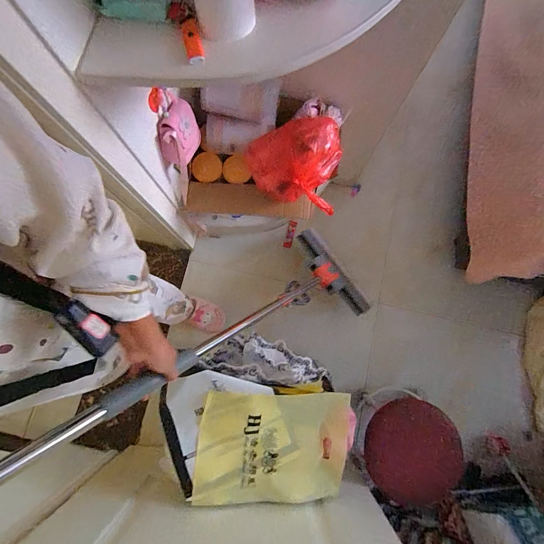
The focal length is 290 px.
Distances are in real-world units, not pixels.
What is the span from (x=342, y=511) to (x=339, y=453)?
0.141 meters

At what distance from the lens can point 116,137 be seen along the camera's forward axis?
58.7 cm

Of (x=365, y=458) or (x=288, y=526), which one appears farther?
(x=365, y=458)

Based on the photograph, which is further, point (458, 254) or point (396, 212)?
point (396, 212)

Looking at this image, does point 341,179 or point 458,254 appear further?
point 341,179

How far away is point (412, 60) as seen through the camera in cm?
76.1

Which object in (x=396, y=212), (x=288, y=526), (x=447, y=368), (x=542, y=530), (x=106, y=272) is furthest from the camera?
(x=396, y=212)

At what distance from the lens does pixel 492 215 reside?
98.9 cm

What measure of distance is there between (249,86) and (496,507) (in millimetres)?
1404

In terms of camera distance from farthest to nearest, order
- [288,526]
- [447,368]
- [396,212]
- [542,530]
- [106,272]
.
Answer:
[396,212], [447,368], [542,530], [288,526], [106,272]

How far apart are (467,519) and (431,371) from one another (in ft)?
1.461

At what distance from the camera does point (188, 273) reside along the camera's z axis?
1.241 metres

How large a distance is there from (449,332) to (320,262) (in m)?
0.607

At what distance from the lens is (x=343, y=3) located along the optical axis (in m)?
0.474

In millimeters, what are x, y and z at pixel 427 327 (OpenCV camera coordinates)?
(627, 225, 1177)

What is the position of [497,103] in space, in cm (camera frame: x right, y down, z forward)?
(84.6, -63.1, 109.7)

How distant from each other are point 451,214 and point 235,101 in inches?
36.99

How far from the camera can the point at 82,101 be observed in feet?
1.585

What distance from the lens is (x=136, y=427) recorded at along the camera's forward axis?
1.140 metres

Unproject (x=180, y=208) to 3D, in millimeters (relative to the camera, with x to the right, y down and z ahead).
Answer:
(-308, -214, 986)

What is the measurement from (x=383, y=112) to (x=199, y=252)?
86.5 centimetres

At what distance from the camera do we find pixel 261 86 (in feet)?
2.451

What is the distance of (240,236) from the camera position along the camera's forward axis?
1266mm
